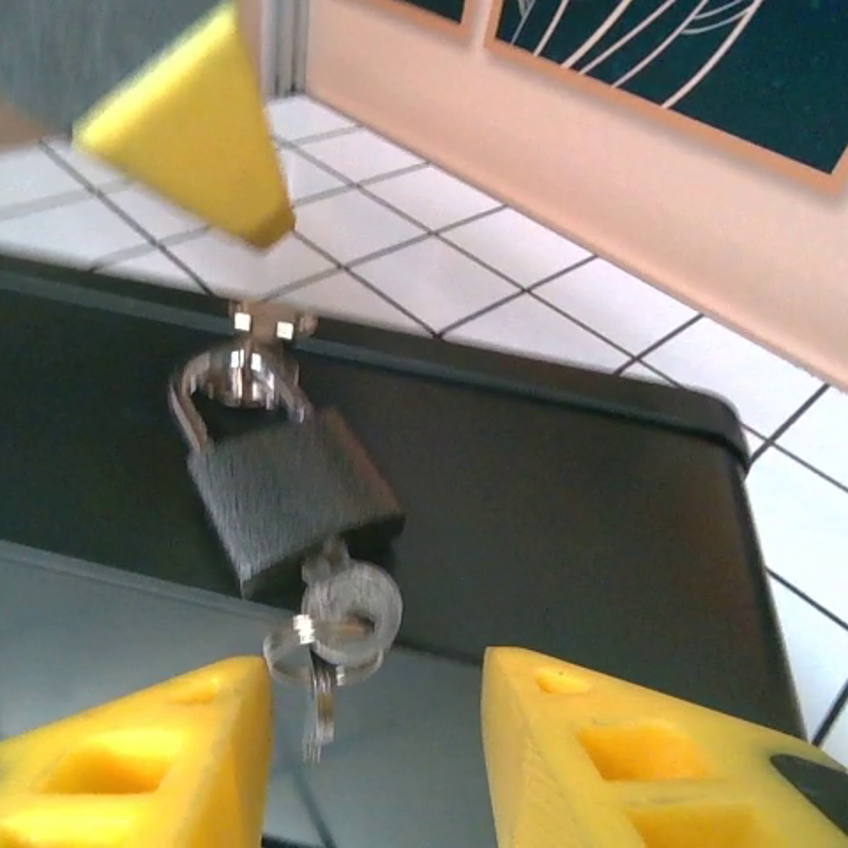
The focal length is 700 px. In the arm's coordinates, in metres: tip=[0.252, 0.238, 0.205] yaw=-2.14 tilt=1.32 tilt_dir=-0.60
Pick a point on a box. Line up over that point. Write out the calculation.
Box: at (7, 391)
Going straight down, the gripper lands at: (357, 753)
Offset right in the image ≈ -0.077 m
Offset up in the image ≈ 0.072 m
Image right, in the arm's axes = (cos(yaw), sin(yaw)) = (cos(-2.14), sin(-2.14)) = (-0.539, -0.842)
Image up, in the arm's axes = (-sin(yaw), cos(yaw)) = (0.842, -0.539)
Move = offset right × image right + offset up × image up = -0.077 × (-0.539, -0.842) + 0.072 × (0.842, -0.539) = (0.102, 0.026) m
Goal = tip + move = (0.252, 0.238) + (0.102, 0.026) = (0.354, 0.264) m
Distance to move = √(0.102² + 0.026²) = 0.105 m
Already lined up (within 0.02 m)? 0.105 ≥ 0.02, so no
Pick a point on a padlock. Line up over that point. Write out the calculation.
Padlock: at (297, 504)
Going straight down, the gripper lands at: (357, 753)
Offset right in the image ≈ -0.012 m
Offset up in the image ≈ 0.037 m
Image right, in the arm's axes = (cos(yaw), sin(yaw)) = (cos(-2.14), sin(-2.14)) = (-0.539, -0.842)
Image up, in the arm's axes = (-sin(yaw), cos(yaw)) = (0.842, -0.539)
Move = offset right × image right + offset up × image up = -0.012 × (-0.539, -0.842) + 0.037 × (0.842, -0.539) = (0.038, -0.010) m
Goal = tip + move = (0.252, 0.238) + (0.038, -0.010) = (0.290, 0.228) m
Distance to move = √(0.038² + (-0.010)²) = 0.039 m
Already lined up (within 0.02 m)? 0.039 ≥ 0.02, so no
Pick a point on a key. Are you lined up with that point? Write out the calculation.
Key: at (355, 610)
Going straight down, the gripper lands at: (357, 753)
Offset right in the image ≈ -0.001 m
Offset up in the image ≈ 0.020 m
Image right, in the arm's axes = (cos(yaw), sin(yaw)) = (cos(-2.14), sin(-2.14)) = (-0.539, -0.842)
Image up, in the arm's axes = (-sin(yaw), cos(yaw)) = (0.842, -0.539)
Move = offset right × image right + offset up × image up = -0.001 × (-0.539, -0.842) + 0.020 × (0.842, -0.539) = (0.017, -0.010) m
Goal = tip + move = (0.252, 0.238) + (0.017, -0.010) = (0.269, 0.228) m
Distance to move = √(0.017² + (-0.010)²) = 0.01972 m
Lined up (within 0.02 m)? 0.01972 < 0.02, so yes
